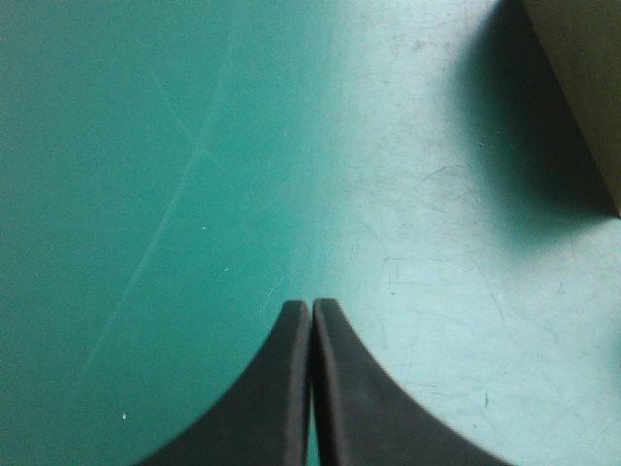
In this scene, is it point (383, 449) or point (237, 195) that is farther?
point (237, 195)

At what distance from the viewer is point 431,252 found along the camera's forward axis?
260mm

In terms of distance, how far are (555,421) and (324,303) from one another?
0.177 m

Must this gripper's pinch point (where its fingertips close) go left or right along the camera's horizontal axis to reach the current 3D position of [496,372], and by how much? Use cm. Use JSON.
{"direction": "right", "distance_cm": 9.1}

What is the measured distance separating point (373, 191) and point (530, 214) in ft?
0.285

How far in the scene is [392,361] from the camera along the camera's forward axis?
23.9 cm

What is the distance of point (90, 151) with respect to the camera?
290mm

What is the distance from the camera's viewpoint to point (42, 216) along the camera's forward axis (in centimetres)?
27.5

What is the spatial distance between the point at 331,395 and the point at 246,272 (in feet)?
0.610

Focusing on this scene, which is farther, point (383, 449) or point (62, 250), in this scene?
point (62, 250)

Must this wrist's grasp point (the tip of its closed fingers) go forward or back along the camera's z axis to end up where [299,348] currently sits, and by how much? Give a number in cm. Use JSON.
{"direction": "back", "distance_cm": 2.8}

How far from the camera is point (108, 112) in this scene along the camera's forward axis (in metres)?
0.301

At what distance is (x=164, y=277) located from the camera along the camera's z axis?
0.259 metres

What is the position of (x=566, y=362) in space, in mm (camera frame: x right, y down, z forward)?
(127, 75, 237)

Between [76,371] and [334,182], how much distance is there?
16.7 centimetres

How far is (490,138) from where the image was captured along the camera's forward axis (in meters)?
0.287

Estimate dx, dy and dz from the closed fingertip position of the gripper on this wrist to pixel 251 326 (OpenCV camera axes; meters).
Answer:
(-0.030, 0.029, 0.128)

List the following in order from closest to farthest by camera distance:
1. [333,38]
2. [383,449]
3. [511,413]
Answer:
[383,449], [511,413], [333,38]

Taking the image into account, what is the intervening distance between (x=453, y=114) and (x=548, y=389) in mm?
160

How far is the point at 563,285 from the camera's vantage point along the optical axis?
0.251 metres

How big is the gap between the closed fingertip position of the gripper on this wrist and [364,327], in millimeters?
132

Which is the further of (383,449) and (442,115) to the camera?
(442,115)

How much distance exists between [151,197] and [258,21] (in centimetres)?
14.2

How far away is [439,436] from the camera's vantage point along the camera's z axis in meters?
0.064

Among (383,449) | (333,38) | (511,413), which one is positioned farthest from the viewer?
(333,38)

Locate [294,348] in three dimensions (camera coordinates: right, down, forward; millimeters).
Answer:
(-2, 26, 91)

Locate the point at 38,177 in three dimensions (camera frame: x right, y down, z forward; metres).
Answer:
(-0.157, -0.019, 0.284)
